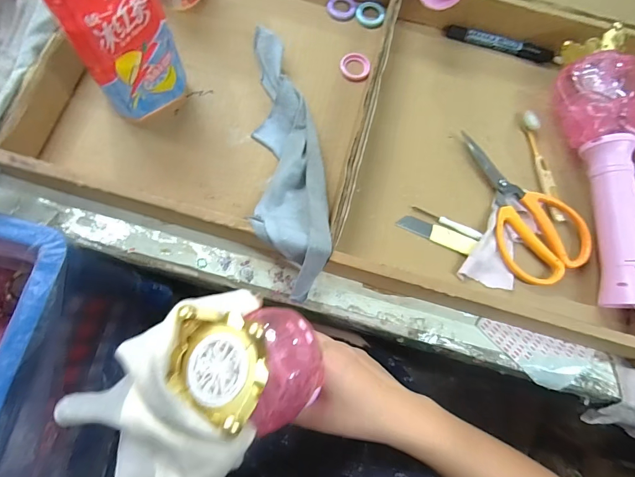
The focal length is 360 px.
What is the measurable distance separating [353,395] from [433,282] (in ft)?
0.420

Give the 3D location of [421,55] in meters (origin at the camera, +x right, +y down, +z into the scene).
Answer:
(0.130, -0.232, 0.481)

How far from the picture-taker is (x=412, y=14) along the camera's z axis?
501 millimetres

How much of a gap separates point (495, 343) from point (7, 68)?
1.952 ft

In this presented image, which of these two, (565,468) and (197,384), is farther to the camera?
(565,468)

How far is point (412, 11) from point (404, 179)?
0.242 metres

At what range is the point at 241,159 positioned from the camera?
41.8 cm

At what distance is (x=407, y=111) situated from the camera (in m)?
0.459

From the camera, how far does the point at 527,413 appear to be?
0.892 m

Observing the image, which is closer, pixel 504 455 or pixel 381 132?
pixel 504 455

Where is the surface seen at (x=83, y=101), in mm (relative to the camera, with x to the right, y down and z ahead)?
(-277, -161, 418)

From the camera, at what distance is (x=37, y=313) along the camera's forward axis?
32.9cm

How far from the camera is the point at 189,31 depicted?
46.4 cm

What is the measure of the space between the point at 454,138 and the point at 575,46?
0.563 feet

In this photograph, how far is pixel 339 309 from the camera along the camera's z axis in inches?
15.26

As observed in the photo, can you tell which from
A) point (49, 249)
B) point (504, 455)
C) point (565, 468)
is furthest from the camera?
point (565, 468)

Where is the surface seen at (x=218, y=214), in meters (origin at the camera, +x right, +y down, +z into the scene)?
(-0.095, -0.022, 0.342)

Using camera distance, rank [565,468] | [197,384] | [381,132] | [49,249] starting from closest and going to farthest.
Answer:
[197,384], [49,249], [381,132], [565,468]

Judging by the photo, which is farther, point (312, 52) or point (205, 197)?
point (312, 52)

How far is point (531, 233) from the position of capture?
0.414 meters

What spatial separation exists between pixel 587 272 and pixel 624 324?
6.5 centimetres

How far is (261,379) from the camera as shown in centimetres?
18.3

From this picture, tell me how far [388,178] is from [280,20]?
0.251 metres
